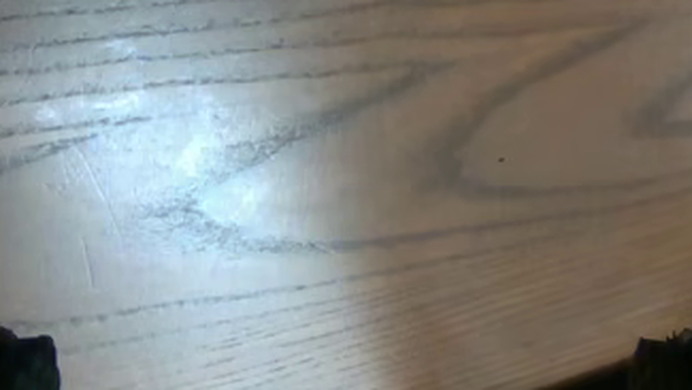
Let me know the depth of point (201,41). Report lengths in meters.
0.20 m
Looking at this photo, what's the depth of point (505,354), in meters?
0.34 m
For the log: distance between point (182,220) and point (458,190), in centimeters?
11 cm
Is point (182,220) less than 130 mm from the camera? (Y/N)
N
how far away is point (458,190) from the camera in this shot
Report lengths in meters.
0.27 m
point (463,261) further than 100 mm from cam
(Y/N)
Y
